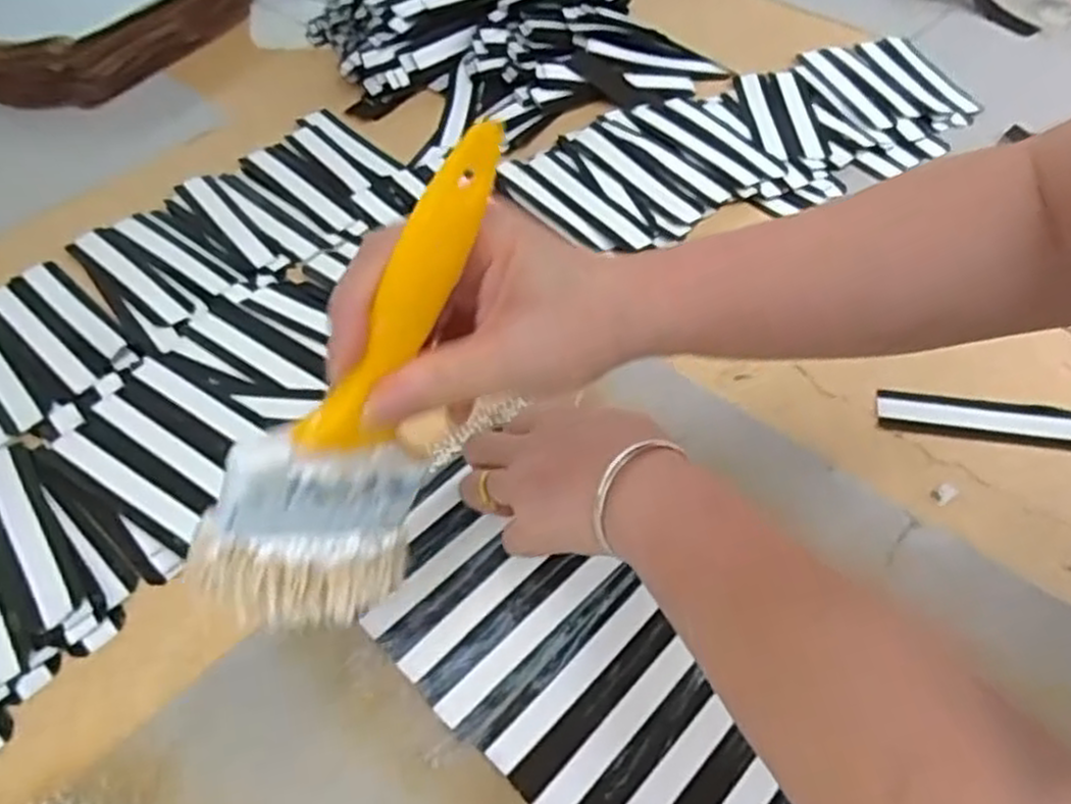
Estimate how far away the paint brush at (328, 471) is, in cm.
27.0
